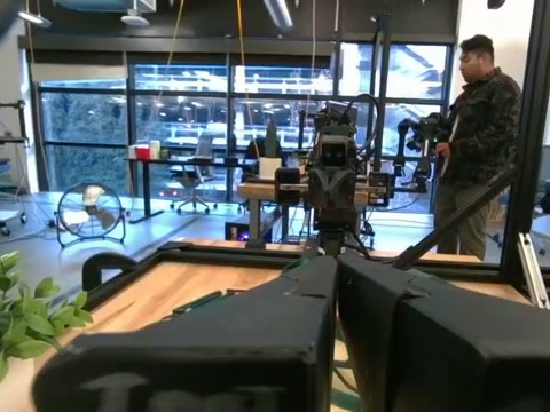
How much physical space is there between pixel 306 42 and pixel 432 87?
58.36 inches

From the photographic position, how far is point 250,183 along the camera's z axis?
2.193m

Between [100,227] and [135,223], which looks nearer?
[100,227]

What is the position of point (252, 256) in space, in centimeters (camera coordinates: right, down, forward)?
(-4.7, 11.0, 80.9)

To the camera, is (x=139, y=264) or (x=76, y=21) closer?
(x=139, y=264)

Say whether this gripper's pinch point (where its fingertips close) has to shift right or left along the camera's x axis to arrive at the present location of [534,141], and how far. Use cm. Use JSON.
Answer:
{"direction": "right", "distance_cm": 46.5}

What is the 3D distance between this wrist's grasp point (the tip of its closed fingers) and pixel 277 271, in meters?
0.673

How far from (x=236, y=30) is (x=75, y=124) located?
7.342 feet

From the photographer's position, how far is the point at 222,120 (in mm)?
4356

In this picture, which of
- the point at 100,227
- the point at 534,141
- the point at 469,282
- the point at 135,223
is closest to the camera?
the point at 534,141

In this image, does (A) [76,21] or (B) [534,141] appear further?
(A) [76,21]

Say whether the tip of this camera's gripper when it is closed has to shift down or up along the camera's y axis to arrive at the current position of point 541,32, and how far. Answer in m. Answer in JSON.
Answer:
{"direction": "up", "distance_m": 0.333}

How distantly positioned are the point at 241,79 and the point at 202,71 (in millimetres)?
462

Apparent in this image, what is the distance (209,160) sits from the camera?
4092 millimetres

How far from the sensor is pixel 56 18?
455.4 cm

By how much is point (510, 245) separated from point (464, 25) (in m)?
3.821

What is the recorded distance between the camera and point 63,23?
454.5 centimetres

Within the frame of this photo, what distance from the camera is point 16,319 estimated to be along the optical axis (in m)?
0.321

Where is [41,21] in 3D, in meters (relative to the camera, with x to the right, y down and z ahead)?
(-2.708, -2.156, 4.519)

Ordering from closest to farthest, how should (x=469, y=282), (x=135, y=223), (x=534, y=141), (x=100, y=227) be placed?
(x=534, y=141), (x=469, y=282), (x=100, y=227), (x=135, y=223)

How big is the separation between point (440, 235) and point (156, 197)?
4.160 metres

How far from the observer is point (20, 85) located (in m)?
4.543

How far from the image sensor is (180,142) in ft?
14.570

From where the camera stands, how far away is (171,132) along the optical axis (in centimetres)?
444.9

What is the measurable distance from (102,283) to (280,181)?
391 mm

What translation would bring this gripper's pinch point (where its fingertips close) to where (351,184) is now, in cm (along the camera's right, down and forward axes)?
(9.9, -5.3, 45.6)

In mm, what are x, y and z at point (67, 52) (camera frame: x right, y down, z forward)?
(-2456, -1826, 4572)
